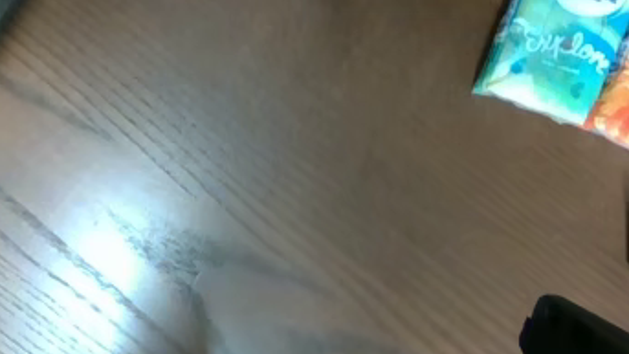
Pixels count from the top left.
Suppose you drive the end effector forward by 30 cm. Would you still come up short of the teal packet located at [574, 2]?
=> no
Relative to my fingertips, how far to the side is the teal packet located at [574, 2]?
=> right by 6.5 in
